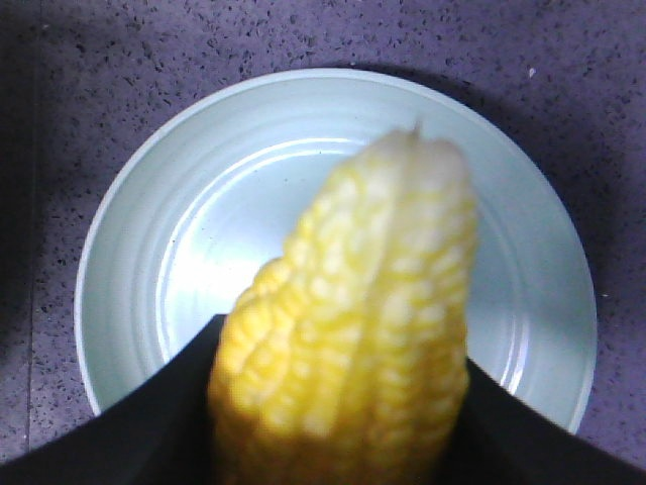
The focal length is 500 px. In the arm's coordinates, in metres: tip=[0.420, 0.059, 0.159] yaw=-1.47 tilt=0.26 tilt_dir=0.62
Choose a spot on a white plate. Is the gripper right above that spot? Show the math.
White plate: at (203, 204)
Going straight down, the gripper lands at: (322, 350)
Error right in the image ~ -0.061 m
Error up in the image ~ 0.025 m
Image right, in the arm's axes = (cos(yaw), sin(yaw)) = (cos(-1.47), sin(-1.47)) = (0.101, -0.995)
Image up, in the arm's axes = (-sin(yaw), cos(yaw)) = (0.995, 0.101)
Move = error right * image right + error up * image up = -0.061 * (0.101, -0.995) + 0.025 * (0.995, 0.101) = (0.019, 0.063) m
Goal = tip + move = (0.420, 0.059) + (0.019, 0.063) = (0.439, 0.122) m
Length of the move = sqrt(0.019**2 + 0.063**2) = 0.066 m
Lined up (within 0.02 m)? 0.066 >= 0.02, so no
